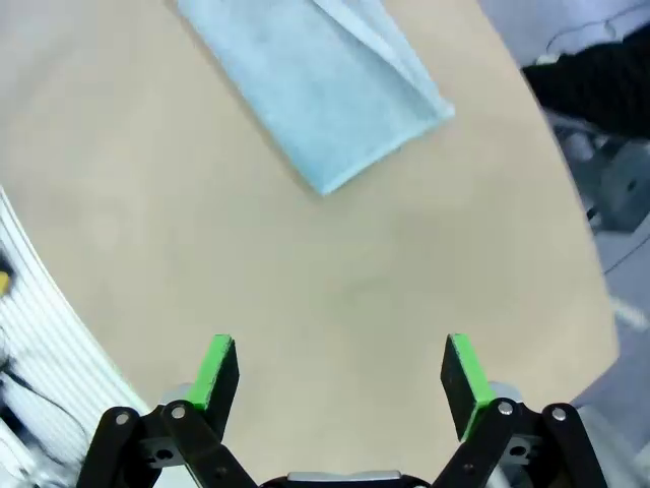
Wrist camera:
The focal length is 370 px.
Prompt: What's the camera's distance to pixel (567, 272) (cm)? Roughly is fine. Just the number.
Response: 40

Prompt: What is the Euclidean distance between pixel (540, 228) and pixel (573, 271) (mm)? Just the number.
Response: 85

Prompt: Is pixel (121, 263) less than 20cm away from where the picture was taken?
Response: Nope

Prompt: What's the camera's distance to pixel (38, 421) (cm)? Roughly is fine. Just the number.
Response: 59

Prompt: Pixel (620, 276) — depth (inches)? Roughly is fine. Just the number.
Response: 55

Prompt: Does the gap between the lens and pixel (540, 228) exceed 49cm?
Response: Nope

